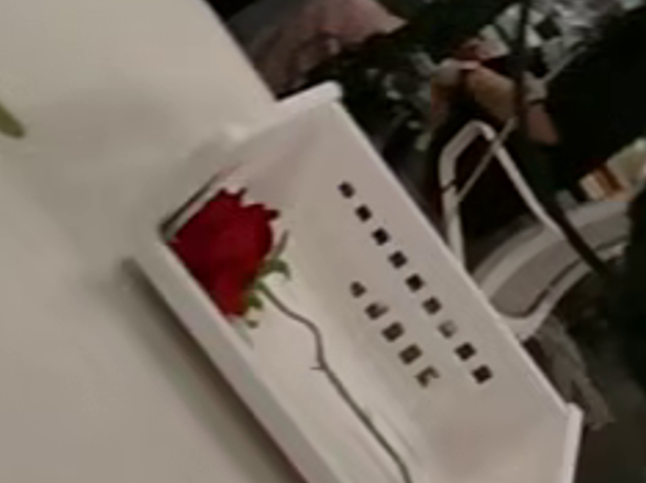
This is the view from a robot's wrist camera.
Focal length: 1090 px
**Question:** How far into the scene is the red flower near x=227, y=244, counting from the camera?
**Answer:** 75.4 cm

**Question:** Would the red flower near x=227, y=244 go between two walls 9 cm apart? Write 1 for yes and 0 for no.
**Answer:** 1

